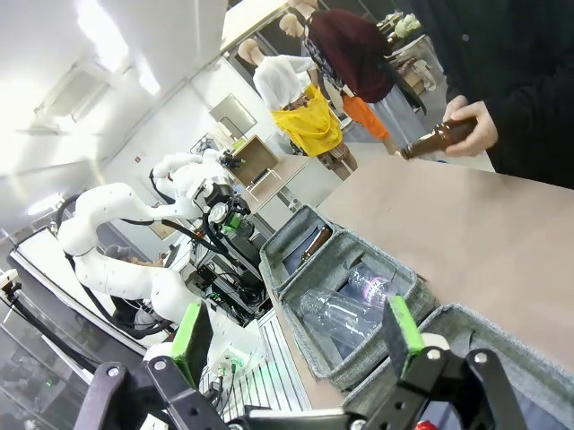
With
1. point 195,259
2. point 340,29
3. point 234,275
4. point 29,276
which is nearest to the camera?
point 340,29

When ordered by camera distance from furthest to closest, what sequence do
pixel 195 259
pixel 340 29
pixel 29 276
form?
pixel 29 276 > pixel 195 259 > pixel 340 29

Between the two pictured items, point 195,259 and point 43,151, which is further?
point 43,151

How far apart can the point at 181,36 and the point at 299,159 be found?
2.600 meters

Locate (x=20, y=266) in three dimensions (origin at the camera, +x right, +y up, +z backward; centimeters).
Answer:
(-312.9, -52.1, -288.1)

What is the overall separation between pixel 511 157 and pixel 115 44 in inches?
123.28

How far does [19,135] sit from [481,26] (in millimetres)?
3228

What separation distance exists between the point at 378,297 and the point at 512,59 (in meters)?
0.518

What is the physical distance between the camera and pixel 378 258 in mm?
625

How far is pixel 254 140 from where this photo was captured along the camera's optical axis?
252.3cm

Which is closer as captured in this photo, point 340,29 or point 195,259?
point 340,29

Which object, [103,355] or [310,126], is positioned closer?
[310,126]

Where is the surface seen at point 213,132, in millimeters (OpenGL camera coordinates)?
(-1308, 1586, -5494)

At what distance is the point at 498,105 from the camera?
1.474ft

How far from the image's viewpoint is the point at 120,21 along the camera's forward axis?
219.3cm

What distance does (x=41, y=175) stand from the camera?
3118mm

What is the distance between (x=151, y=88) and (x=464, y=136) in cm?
462.2

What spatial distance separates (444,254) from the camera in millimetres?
564

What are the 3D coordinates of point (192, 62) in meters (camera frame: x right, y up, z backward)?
(-1.510, 2.547, -4.614)

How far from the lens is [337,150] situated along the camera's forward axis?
2383 mm

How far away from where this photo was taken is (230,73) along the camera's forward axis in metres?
5.358

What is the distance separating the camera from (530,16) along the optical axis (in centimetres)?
35.6

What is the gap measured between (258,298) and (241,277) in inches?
10.18
